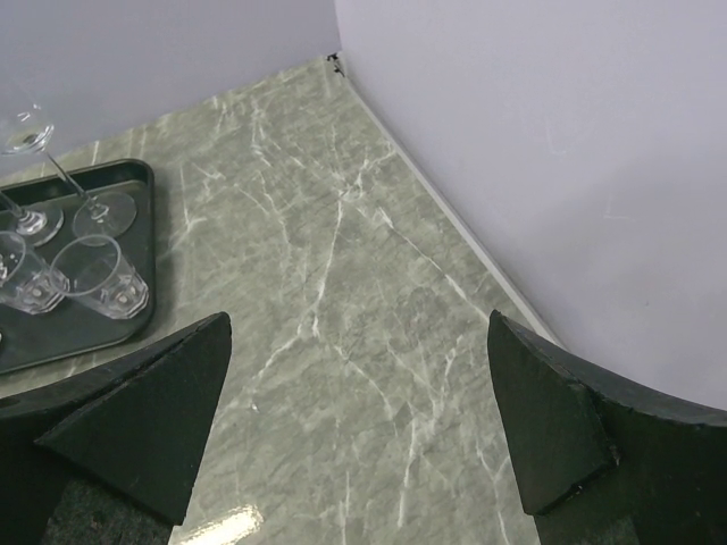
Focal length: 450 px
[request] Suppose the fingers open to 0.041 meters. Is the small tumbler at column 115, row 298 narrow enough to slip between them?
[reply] No.
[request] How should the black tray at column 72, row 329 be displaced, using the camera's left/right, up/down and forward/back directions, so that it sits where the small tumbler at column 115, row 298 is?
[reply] Right 0.050 meters, up 0.033 meters, back 0.011 meters.
